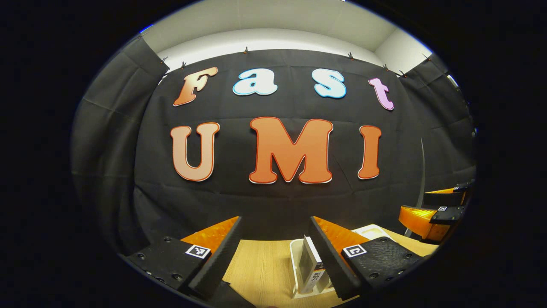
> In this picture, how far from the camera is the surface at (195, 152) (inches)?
about 13.9 in
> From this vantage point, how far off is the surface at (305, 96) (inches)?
about 13.4 in
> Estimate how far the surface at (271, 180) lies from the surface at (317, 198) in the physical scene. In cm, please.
about 13.8 cm
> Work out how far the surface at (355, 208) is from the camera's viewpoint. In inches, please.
about 13.3 in
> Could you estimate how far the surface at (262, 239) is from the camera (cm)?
about 35.1 cm
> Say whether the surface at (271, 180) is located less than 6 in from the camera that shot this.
no
